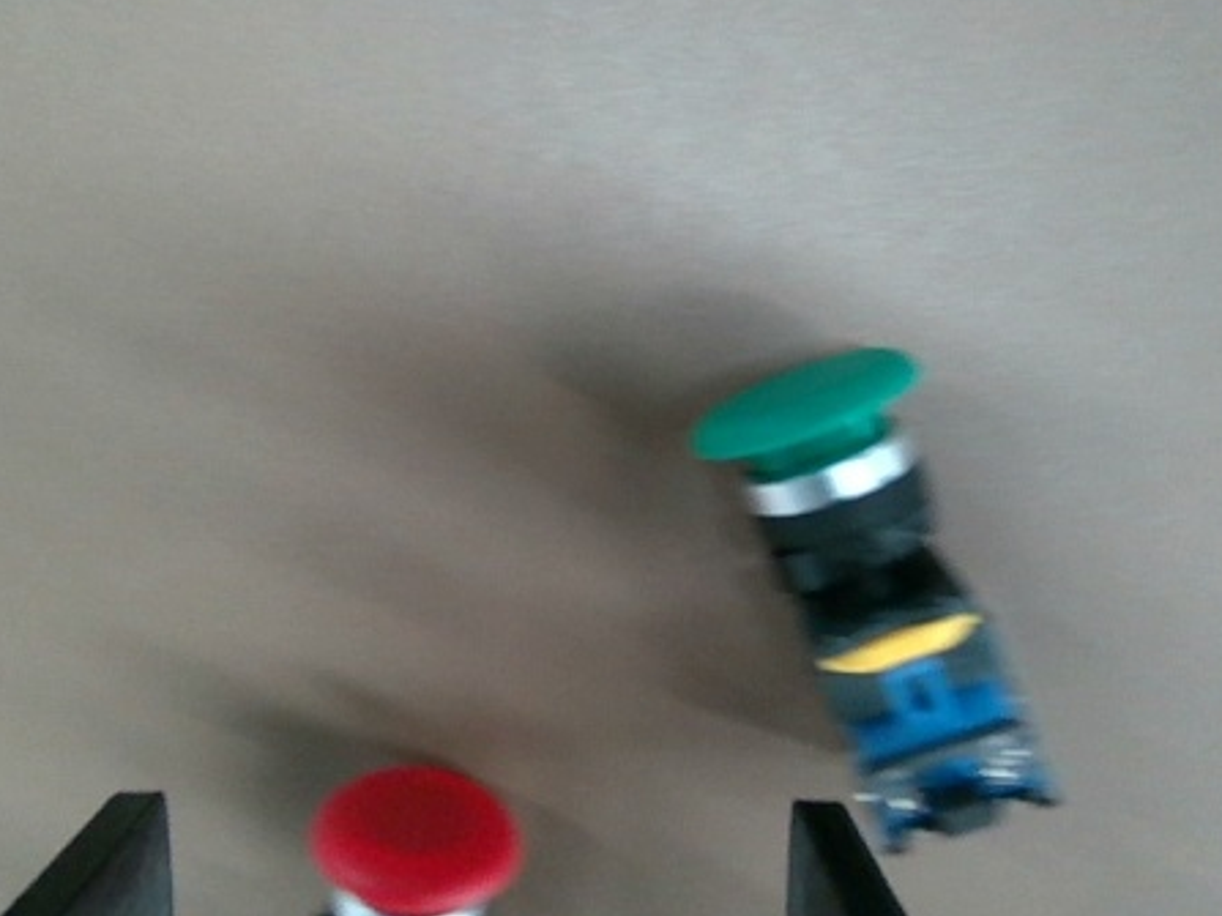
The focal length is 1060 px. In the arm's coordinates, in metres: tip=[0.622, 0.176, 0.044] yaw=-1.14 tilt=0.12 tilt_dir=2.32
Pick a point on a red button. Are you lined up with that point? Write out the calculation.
Red button: at (414, 843)
Spot straight below the gripper: (532, 699)
Error right in the image ≈ -0.019 m
Error up in the image ≈ -0.020 m
Image right, in the arm's axes = (cos(yaw), sin(yaw)) = (cos(-1.14), sin(-1.14)) = (0.418, -0.909)
Image up, in the arm's axes = (-sin(yaw), cos(yaw)) = (0.909, 0.418)
Move = error right · image right + error up · image up = -0.019 · (0.418, -0.909) + (-0.020) · (0.909, 0.418) = (-0.026, 0.009) m
New position = tip + move = (0.622, 0.176) + (-0.026, 0.009) = (0.596, 0.185) m
Distance to move = √((-0.026)² + 0.009²) = 0.028 m
Lined up (within 0.02 m)? 0.028 ≥ 0.02, so no
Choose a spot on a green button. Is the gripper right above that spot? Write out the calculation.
Green button: at (840, 479)
Spot straight below the gripper: (532, 699)
Error right in the image ≈ 0.055 m
Error up in the image ≈ 0.052 m
Image right, in the arm's axes = (cos(yaw), sin(yaw)) = (cos(-1.14), sin(-1.14)) = (0.418, -0.909)
Image up, in the arm's axes = (-sin(yaw), cos(yaw)) = (0.909, 0.418)
Move = error right · image right + error up · image up = 0.055 · (0.418, -0.909) + 0.052 · (0.909, 0.418) = (0.070, -0.028) m
New position = tip + move = (0.622, 0.176) + (0.070, -0.028) = (0.692, 0.148) m
Distance to move = √(0.070² + (-0.028)²) = 0.075 m
Lined up (within 0.02 m)? 0.075 ≥ 0.02, so no
